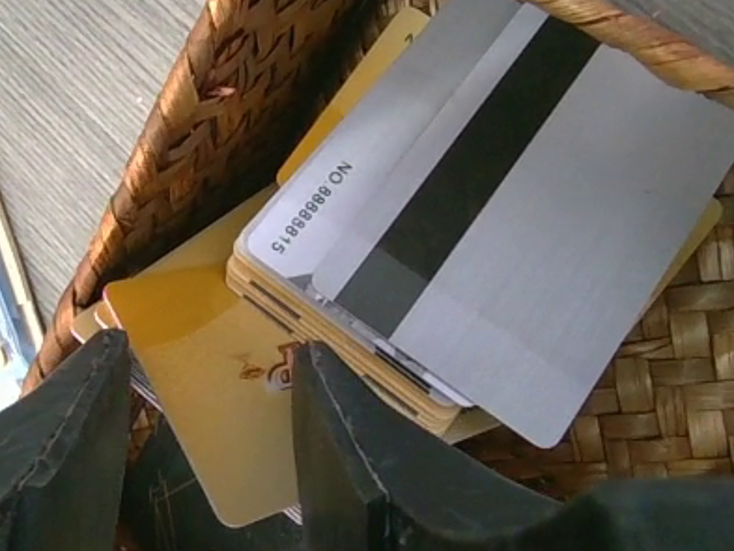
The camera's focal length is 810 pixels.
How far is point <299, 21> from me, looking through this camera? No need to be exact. Close to 0.16 meters.
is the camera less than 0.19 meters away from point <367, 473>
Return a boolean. True
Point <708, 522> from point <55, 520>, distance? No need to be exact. Around 0.06 meters, point to point.
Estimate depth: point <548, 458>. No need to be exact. Looks like 0.21 meters.
